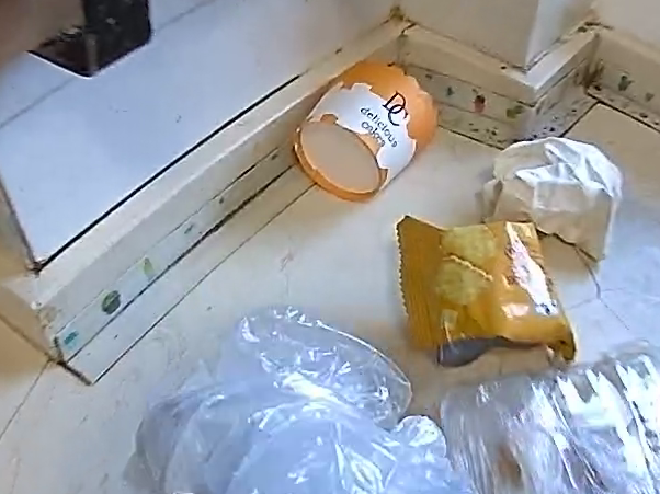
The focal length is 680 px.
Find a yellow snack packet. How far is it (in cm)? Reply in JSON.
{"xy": [479, 288], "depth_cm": 25.2}
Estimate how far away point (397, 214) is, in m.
0.332
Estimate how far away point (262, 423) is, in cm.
10.5
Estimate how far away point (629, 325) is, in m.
0.295
